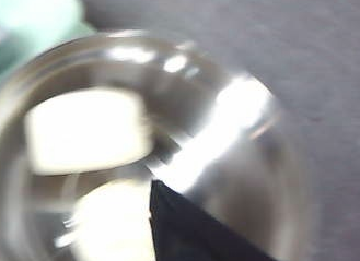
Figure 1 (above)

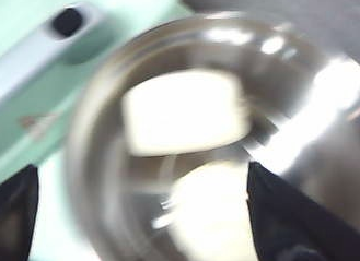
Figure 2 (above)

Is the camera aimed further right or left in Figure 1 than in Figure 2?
right
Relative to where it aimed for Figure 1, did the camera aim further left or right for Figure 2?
left
